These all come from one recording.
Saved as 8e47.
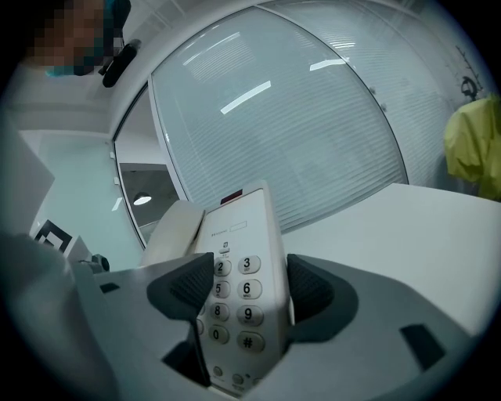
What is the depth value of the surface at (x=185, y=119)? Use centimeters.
53.1
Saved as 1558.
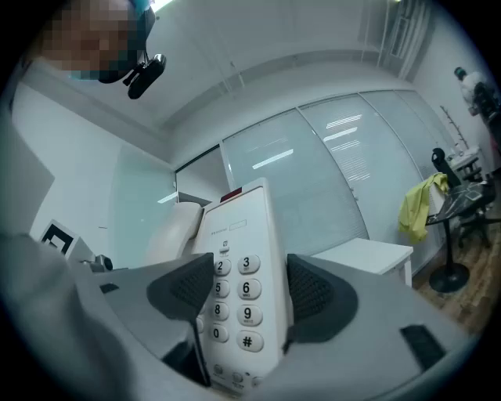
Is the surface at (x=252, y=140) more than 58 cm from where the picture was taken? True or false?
true
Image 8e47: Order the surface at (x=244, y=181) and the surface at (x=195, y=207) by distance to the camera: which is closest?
surface at (x=195, y=207)
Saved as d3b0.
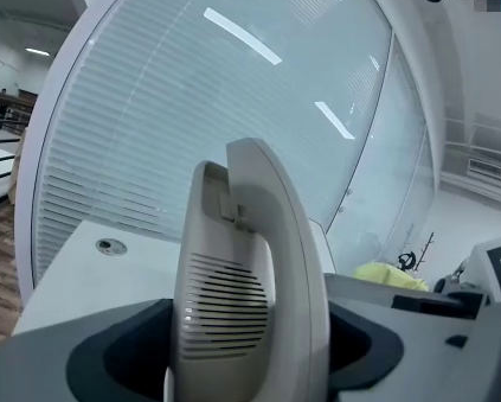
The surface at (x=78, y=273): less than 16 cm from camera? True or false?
false
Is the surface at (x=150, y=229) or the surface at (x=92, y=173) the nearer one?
surface at (x=92, y=173)
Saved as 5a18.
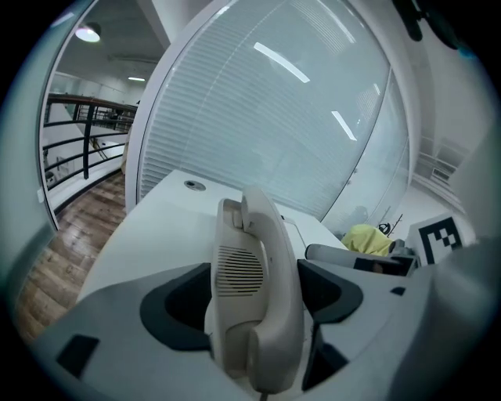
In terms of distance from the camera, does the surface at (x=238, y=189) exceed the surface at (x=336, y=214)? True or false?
false
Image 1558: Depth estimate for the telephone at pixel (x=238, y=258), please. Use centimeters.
9.4
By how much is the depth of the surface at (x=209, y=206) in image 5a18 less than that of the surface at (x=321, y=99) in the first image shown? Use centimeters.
8.2
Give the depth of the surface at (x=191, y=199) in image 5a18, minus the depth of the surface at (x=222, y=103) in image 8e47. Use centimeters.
-20.0
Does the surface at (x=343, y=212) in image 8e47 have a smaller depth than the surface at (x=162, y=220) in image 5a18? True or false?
false
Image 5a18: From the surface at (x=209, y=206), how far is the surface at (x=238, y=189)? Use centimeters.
23.9
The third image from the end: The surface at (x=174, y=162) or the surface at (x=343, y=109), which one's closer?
surface at (x=343, y=109)
